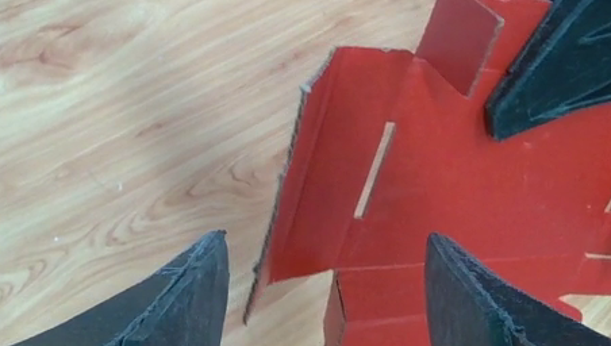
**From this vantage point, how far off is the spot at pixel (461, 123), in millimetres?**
About 180 mm.

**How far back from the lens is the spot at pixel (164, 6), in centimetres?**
About 56.0 cm.

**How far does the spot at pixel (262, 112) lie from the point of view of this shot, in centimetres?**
About 53.7 cm.

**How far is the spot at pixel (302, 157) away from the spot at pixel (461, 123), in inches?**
About 2.2 in.

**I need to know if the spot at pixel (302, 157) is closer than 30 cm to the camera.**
Yep.

